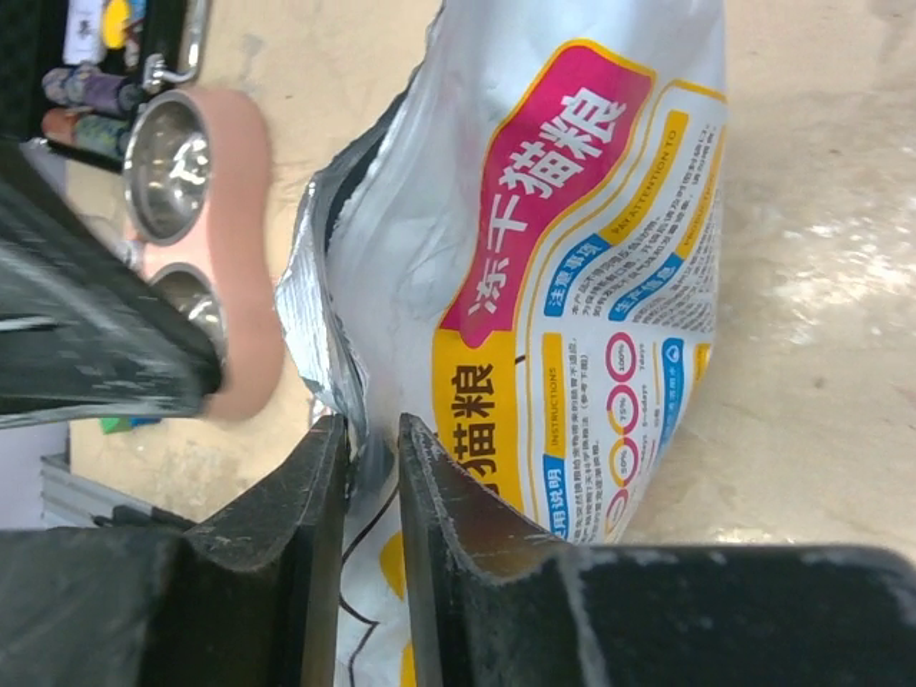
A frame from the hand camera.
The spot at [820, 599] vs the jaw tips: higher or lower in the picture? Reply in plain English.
The spot at [820, 599] is lower in the picture.

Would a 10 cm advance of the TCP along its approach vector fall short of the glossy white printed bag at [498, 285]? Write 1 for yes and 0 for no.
0

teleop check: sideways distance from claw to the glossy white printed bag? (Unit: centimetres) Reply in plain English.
Probably 3.6 cm right.

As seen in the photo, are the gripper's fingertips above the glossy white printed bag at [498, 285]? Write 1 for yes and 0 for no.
0.

